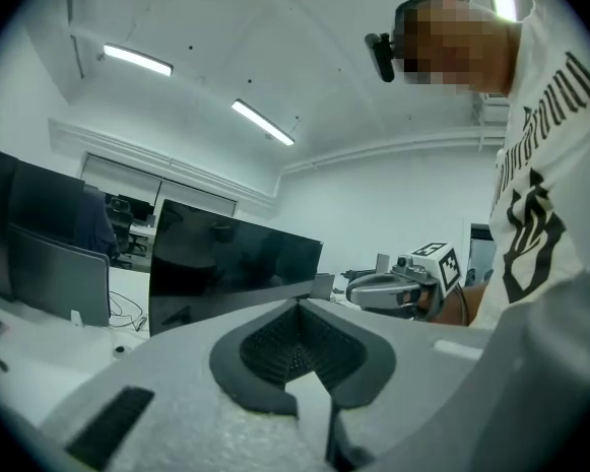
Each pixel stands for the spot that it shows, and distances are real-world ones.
Between pixel (358, 224) and pixel (247, 326), the distance is 8.7 ft.
The distance between the lens and pixel (260, 317) is 0.3 ft.
The depth of pixel (247, 326) is 0.2 ft.
The depth of pixel (403, 163) is 6.6 ft.
